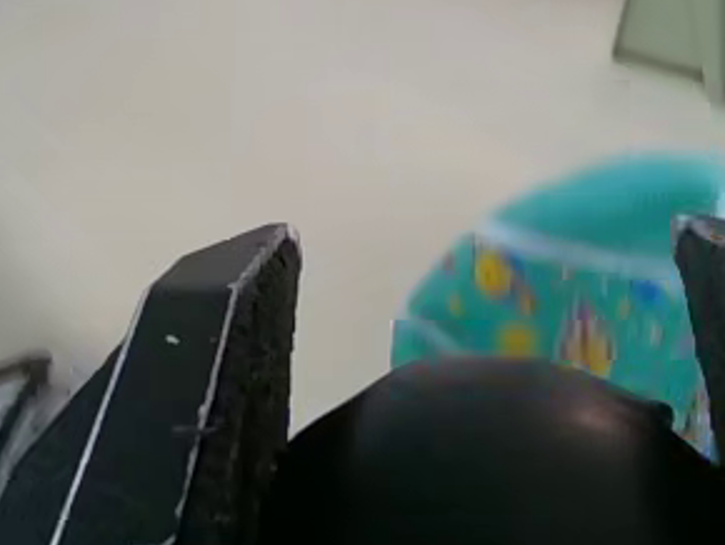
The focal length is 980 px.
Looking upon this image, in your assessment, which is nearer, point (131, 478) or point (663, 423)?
point (131, 478)

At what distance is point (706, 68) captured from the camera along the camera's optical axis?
0.562 metres

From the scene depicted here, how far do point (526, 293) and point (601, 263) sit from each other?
2.5cm

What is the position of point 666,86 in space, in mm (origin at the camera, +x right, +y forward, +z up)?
(186, 585, 114)

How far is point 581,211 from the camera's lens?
285 millimetres

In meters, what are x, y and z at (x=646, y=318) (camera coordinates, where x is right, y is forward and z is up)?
(0.081, 0.279, -0.013)

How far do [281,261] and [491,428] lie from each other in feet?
0.086

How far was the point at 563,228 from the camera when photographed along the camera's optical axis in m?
0.287

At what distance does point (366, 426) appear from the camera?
0.082 metres

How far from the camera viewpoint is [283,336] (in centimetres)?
9.2

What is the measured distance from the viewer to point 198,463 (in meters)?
0.063

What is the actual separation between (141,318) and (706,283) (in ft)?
0.168

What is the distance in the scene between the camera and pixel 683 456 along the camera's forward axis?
3.16 inches

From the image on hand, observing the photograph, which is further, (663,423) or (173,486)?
(663,423)

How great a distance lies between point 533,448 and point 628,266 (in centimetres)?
21.2

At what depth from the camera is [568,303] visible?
11.40 inches
